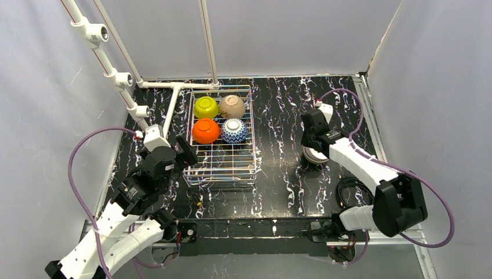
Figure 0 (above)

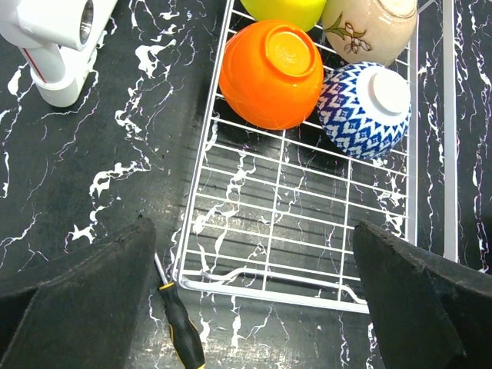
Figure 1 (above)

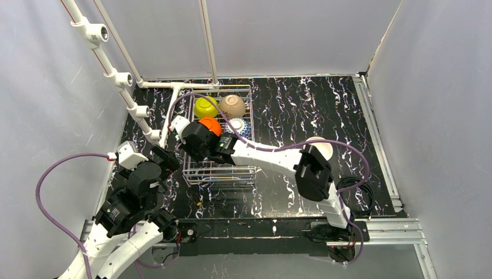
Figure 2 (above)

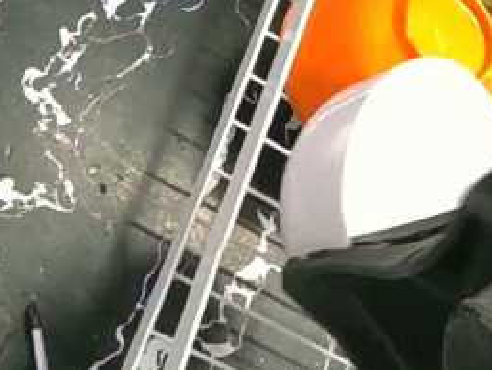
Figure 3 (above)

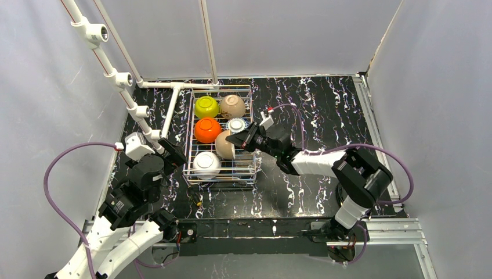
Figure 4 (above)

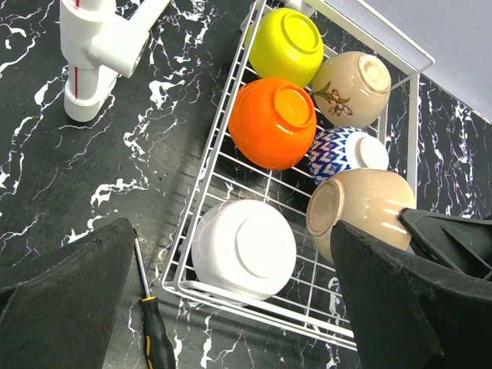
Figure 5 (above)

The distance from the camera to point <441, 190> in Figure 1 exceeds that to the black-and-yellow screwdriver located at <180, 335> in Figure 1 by 16 cm.
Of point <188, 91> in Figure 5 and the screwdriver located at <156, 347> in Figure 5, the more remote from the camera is point <188, 91> in Figure 5.
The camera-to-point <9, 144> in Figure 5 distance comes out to 32 cm.
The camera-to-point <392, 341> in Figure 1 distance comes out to 11 cm.
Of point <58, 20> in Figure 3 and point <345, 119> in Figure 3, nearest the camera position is point <345, 119> in Figure 3.
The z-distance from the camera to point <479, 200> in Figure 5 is 68 cm.
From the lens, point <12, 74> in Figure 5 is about 34 cm away.
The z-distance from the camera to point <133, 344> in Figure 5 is 32 cm.
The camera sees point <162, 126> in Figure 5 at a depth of 40 cm.
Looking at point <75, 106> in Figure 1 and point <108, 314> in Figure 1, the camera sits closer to point <108, 314> in Figure 1.
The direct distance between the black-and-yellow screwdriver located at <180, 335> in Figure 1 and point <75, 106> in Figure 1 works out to 25 cm.
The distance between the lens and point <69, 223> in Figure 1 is 32 cm.
